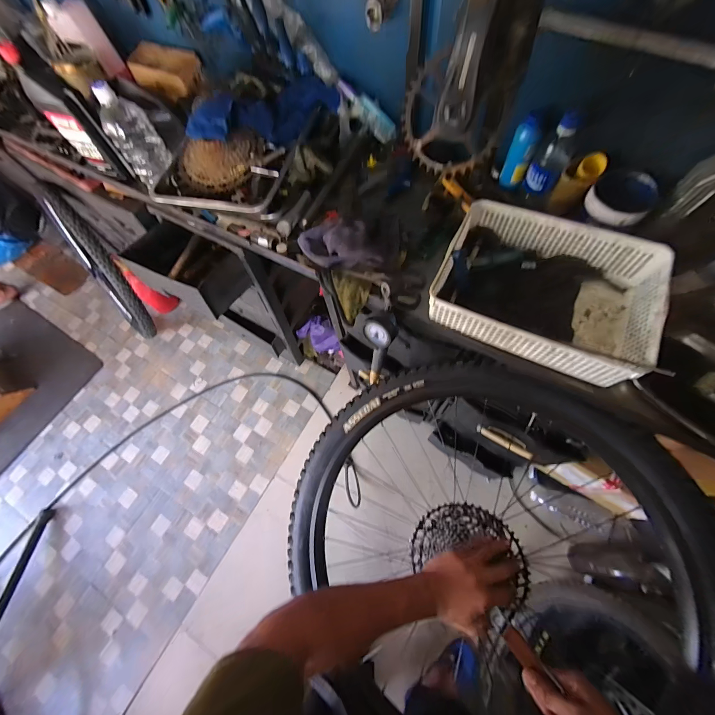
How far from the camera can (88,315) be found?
170.1cm

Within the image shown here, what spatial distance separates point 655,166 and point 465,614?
787 millimetres

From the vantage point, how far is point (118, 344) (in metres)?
1.600

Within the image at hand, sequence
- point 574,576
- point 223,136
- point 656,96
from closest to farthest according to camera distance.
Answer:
point 656,96, point 223,136, point 574,576

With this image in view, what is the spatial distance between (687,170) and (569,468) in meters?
0.755

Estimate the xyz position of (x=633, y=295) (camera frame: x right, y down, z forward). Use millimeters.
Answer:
(484, -108, 550)

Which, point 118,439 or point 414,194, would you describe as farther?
point 118,439

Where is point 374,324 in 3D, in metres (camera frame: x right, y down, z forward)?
(0.031, -0.058, 0.551)

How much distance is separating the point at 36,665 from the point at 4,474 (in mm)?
769

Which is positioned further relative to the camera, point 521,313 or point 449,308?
point 521,313

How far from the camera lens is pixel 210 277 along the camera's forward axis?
806 mm

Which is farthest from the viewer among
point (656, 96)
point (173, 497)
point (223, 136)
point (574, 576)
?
point (173, 497)

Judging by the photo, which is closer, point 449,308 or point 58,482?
point 449,308

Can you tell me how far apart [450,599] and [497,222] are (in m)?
0.642

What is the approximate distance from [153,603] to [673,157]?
6.233 feet

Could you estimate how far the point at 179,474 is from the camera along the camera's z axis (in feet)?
4.401

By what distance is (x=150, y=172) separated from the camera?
0.705 metres

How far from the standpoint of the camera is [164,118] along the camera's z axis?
858mm

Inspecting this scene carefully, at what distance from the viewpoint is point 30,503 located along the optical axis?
1.344 metres

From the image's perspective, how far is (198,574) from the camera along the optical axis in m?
1.191

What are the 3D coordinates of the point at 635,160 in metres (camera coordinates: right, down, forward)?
(0.487, -0.344, 0.547)

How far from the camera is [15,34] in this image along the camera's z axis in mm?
1026

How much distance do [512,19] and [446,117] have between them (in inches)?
3.86
